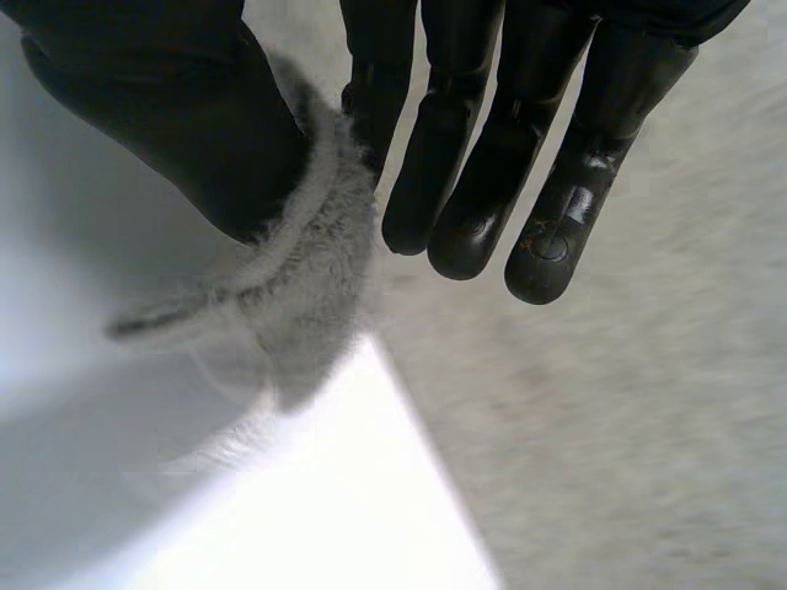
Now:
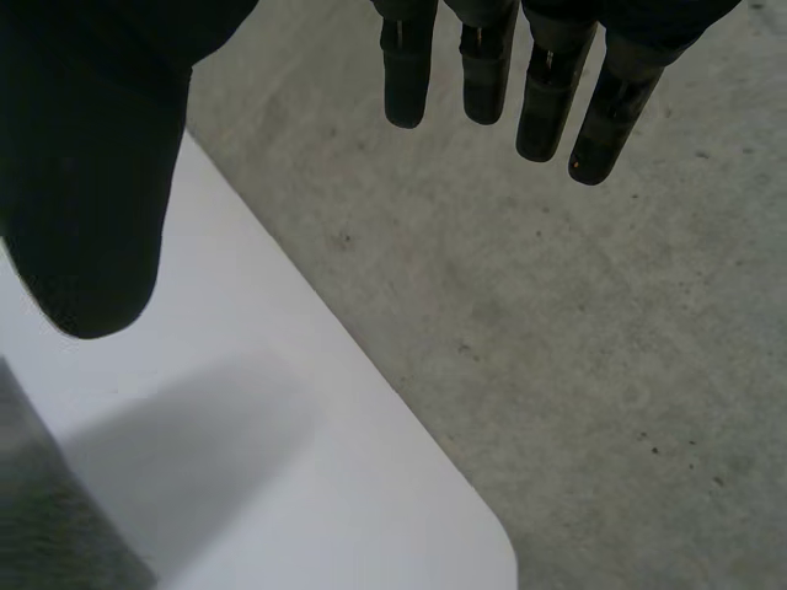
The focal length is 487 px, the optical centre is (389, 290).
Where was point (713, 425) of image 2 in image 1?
[749, 541]
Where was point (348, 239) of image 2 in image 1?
[407, 276]
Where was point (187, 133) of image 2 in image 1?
hidden
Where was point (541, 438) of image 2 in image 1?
[562, 512]
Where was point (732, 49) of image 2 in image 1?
out of view
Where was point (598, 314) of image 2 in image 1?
[643, 399]
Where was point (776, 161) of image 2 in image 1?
out of view
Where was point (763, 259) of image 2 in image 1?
out of view
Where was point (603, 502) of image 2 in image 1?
out of view
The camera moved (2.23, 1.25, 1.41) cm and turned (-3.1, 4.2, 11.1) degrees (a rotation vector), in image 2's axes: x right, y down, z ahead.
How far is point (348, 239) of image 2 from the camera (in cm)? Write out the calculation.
Same point in image 1: (407, 276)
Lens distortion: small
Corrected for the turn = (407, 276) rotated by (3.1, -4.2, -11.1) degrees = (366, 250)
Parallax in x = 366 - 348 = 18 px
Pixels from centre = 366 - 389 = -23 px
Depth = (focal length × move right - pixels from centre × move ahead) / parallax = (487 × 2.23 - (-23) × 1.41) / 18 = (1086.01 - (-32.43)) / 18 = 1118.44 / 18 = 62.1 cm
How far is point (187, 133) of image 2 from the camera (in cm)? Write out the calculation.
Same point in image 1: hidden, so can't triangulate
Estimated depth ≈ 64.1 cm
